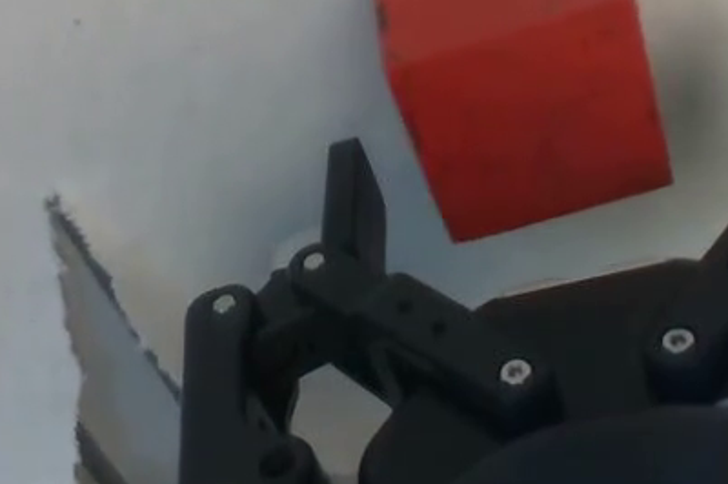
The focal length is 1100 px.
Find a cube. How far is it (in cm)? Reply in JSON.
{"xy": [519, 59], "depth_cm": 20.8}
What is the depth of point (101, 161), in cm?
27.7
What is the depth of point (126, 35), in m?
0.255
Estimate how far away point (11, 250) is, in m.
0.293
